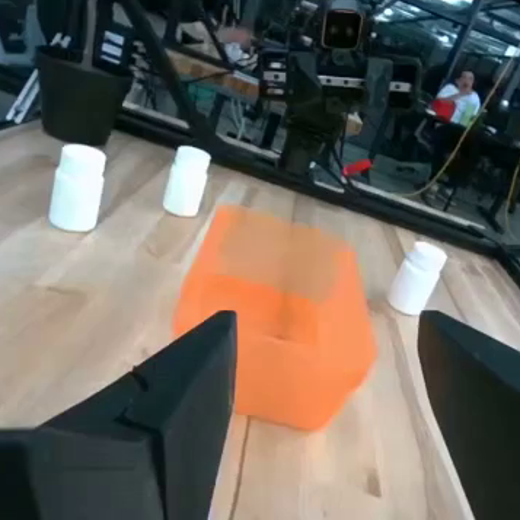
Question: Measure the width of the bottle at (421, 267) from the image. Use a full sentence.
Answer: A gripper closing on the bottle at (421, 267) needs an opening of about 3.7 centimetres.

